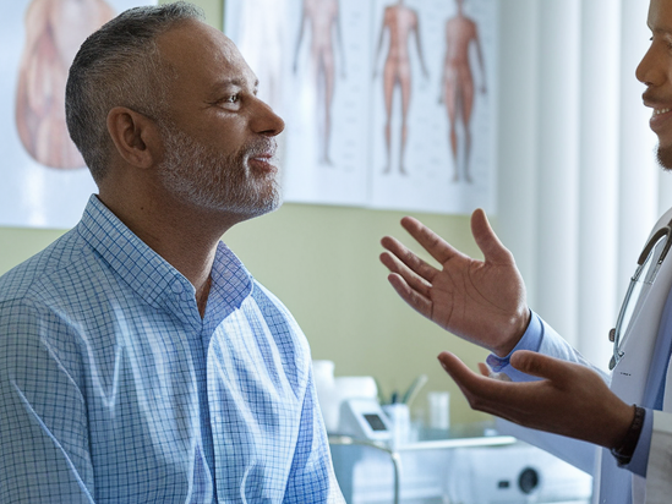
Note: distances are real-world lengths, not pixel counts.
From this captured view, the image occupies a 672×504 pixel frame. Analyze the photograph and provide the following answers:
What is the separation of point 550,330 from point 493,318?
0.31 ft

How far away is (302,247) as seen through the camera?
9.74ft

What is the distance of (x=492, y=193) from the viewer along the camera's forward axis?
327 cm

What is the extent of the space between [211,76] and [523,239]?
1.63 m

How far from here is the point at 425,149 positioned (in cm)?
315

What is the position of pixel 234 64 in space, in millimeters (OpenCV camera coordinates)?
(-132, -245, 1697)

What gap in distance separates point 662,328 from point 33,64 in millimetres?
1497

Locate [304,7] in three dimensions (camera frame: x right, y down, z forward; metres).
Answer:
(-0.07, -0.56, 2.97)

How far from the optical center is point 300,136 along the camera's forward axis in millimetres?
2949

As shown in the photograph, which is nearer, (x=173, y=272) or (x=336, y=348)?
(x=173, y=272)

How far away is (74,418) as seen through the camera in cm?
144

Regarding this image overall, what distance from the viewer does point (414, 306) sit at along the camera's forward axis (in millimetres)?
1761

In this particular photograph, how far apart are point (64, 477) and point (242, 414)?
0.94 ft

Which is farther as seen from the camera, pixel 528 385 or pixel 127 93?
pixel 127 93

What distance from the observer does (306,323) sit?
9.73 ft

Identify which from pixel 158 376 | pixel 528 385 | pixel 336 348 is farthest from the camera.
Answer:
pixel 336 348

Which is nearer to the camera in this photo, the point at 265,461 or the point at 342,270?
the point at 265,461

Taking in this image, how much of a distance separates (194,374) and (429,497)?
1.16 metres

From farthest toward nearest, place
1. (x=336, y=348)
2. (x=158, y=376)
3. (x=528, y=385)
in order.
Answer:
(x=336, y=348), (x=158, y=376), (x=528, y=385)

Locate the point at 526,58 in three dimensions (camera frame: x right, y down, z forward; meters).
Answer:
(0.48, -0.49, 3.22)

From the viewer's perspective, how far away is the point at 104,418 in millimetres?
1466

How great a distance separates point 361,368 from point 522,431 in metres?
1.05

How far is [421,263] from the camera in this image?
5.94ft
